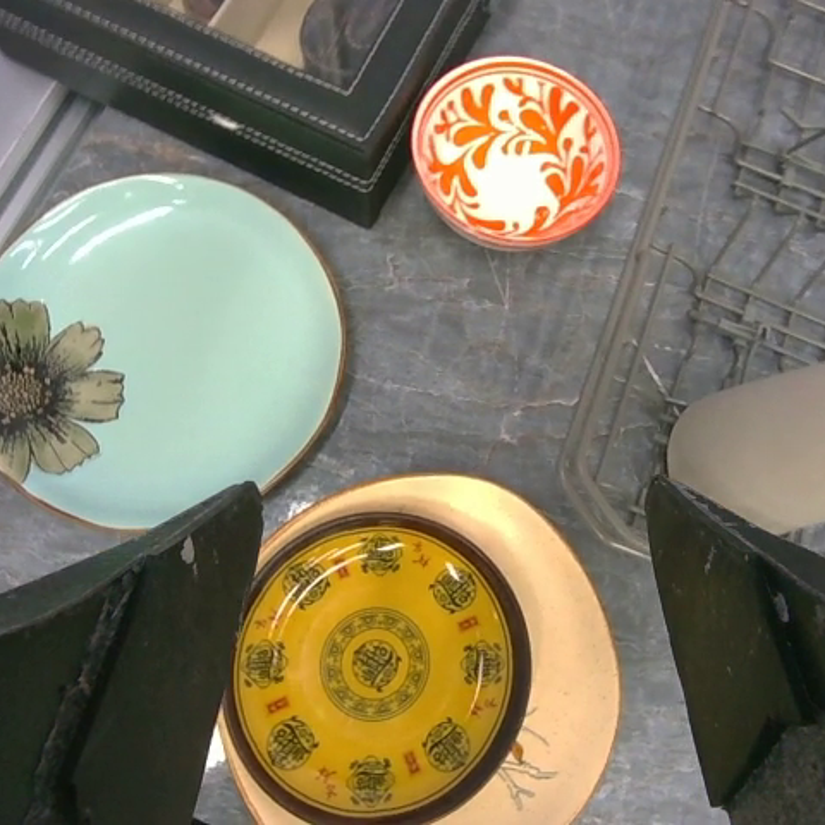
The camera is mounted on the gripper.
Operator: Of two statements, 'the pale green flowered plate @ [153, 336] is left of the centre' and 'the pale green flowered plate @ [153, 336] is right of the centre', which is true, the first or the second?
Robot: the first
Operator: Which side should I shove the pale green flowered plate @ [153, 336] from, right or left, so it slides out of the frame across the more distant side edge?
Robot: left
